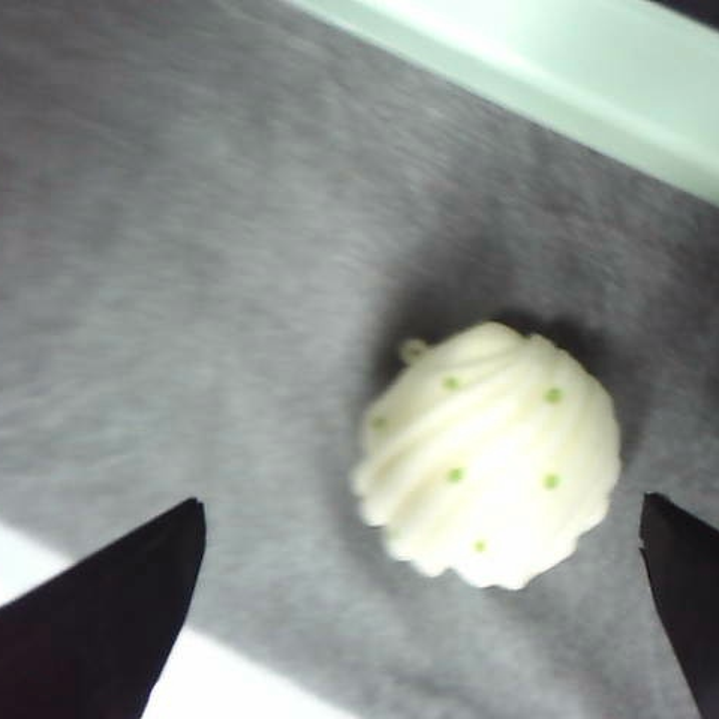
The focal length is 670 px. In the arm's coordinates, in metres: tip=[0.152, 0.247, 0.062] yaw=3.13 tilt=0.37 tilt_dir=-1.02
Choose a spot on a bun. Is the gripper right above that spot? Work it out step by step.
Bun: pixel (490, 451)
Where the gripper would land: (441, 498)
Offset right in the picture ≈ 0.010 m
Offset up in the picture ≈ 0.010 m
Picture right, in the arm's axes = (cos(yaw), sin(yaw)) = (cos(3.13), sin(3.13)) = (-1.000, 0.012)
Picture up, in the arm's axes = (-sin(yaw), cos(yaw)) = (-0.012, -1.000)
Move = offset right * picture right + offset up * picture up = 0.010 * (-1.000, 0.012) + 0.010 * (-0.012, -1.000) = (-0.010, -0.010) m
Goal = tip + move = (0.152, 0.247) + (-0.010, -0.010) = (0.142, 0.237) m
Length of the move = sqrt((-0.010)^2 + (-0.010)^2) = 0.014 m
Lined up (within 0.02 m)? 0.014 < 0.02, so yes
